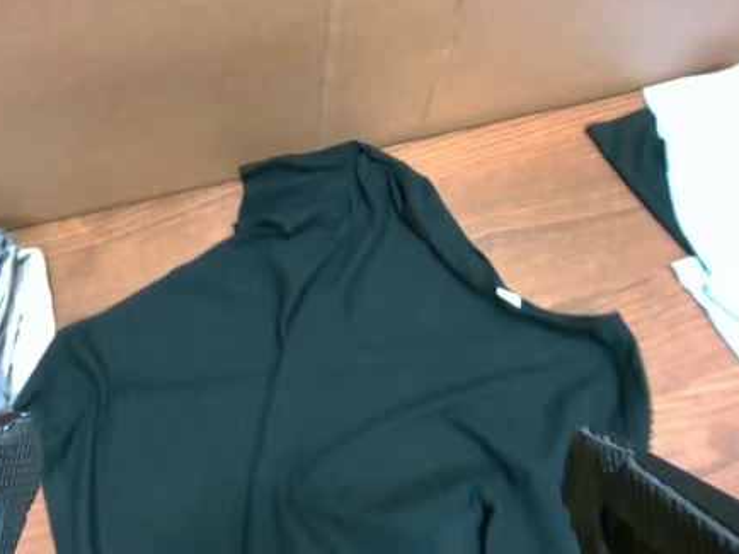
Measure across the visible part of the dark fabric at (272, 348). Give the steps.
True size ≈ 60.7 cm
Endpoints: (51, 348), (635, 348)
Apparent size = 635 − 51 = 584 px
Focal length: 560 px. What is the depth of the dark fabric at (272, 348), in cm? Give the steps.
Depth = focal length × true size / apparent size = 560 × 60.7 / 584 = 58.2 cm
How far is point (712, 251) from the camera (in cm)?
63.0
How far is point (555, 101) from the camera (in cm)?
73.7
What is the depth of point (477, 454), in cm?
53.6
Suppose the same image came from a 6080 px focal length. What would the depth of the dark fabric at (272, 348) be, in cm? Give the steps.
Depth = focal length × true size / apparent size = 6080 × 60.7 / 584 = 631.9 cm
